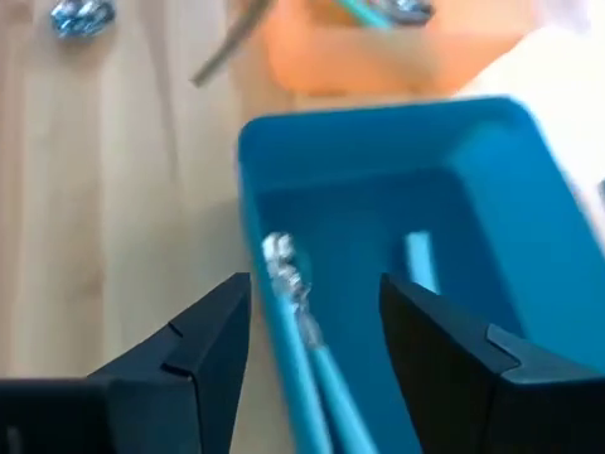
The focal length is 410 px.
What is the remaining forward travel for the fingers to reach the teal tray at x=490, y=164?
17.9 centimetres.
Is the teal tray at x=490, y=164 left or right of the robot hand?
Right.
